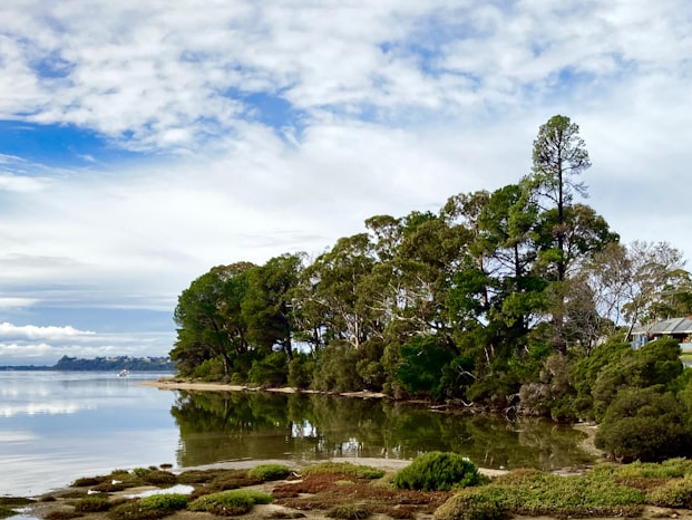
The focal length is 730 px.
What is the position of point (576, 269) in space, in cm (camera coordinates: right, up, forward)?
(1552, -65, 4923)

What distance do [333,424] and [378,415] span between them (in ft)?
22.6

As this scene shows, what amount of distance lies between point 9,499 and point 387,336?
142 ft

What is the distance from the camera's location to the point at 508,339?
2048 inches

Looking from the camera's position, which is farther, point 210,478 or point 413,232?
point 413,232

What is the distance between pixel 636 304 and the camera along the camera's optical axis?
1719 inches

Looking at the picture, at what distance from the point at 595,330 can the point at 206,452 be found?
25.5 m

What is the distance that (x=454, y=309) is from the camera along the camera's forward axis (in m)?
52.6

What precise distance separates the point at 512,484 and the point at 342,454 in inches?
461

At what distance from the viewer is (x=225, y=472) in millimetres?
23866

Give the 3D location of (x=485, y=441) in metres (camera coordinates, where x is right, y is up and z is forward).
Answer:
(6.31, -8.20, 32.98)

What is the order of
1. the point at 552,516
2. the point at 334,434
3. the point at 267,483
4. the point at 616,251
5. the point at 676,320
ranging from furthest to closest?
1. the point at 676,320
2. the point at 616,251
3. the point at 334,434
4. the point at 267,483
5. the point at 552,516

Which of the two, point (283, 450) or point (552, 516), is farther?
point (283, 450)

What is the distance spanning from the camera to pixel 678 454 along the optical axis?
23.2m

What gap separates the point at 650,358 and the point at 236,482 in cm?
1944

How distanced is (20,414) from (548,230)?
38150mm

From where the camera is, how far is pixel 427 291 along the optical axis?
57.1m

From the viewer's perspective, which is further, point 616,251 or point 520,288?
point 520,288

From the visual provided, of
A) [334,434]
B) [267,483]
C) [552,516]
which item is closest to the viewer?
[552,516]

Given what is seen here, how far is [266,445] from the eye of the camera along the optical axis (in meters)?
32.0

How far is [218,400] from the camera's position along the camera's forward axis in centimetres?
6617

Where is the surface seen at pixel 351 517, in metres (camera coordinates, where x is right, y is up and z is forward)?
(0.13, -5.89, 16.69)

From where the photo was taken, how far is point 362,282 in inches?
2468
